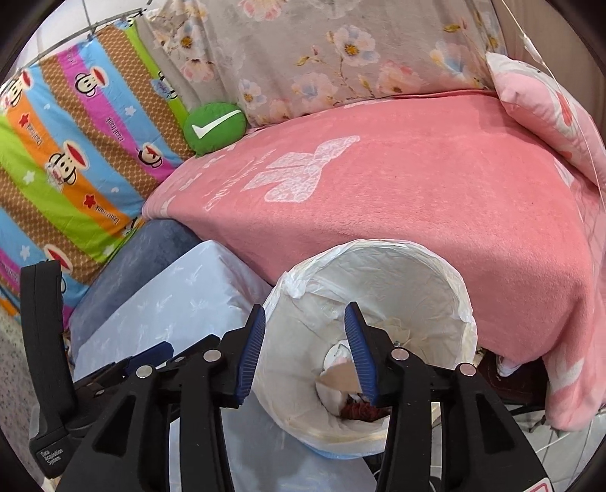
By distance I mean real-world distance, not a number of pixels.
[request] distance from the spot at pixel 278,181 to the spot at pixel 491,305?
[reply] Roughly 449 mm
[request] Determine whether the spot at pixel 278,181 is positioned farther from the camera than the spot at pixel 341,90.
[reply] No
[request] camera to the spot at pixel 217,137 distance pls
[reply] Roughly 1068 mm
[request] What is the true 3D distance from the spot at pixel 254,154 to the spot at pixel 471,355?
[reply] Roughly 788 mm
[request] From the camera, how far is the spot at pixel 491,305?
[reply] Roughly 236 mm
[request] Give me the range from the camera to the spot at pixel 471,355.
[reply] Roughly 155 mm
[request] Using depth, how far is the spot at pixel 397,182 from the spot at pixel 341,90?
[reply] Roughly 687 mm
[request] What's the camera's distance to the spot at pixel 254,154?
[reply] Roughly 733 mm
